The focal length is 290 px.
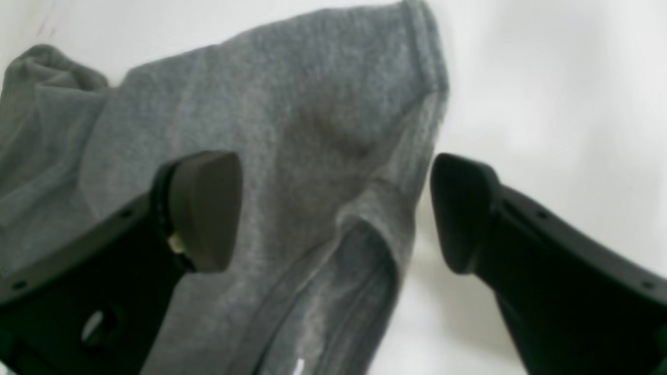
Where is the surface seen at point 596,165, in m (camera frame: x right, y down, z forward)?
(0.103, -0.009, 0.111)

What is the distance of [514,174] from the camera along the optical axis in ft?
0.397

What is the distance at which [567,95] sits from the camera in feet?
0.390

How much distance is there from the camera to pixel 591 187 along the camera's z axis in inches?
4.31

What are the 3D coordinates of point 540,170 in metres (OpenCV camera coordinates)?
(0.085, -0.007, 0.118)

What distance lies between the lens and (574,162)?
0.373ft

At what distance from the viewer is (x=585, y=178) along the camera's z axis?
0.364 feet

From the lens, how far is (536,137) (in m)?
0.120

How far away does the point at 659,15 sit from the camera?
0.366 ft

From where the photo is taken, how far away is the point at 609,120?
0.112 metres

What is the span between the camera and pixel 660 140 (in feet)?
0.348

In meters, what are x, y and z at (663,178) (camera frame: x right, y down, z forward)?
(0.121, -0.003, 0.103)

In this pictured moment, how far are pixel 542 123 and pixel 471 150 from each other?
2.9 cm
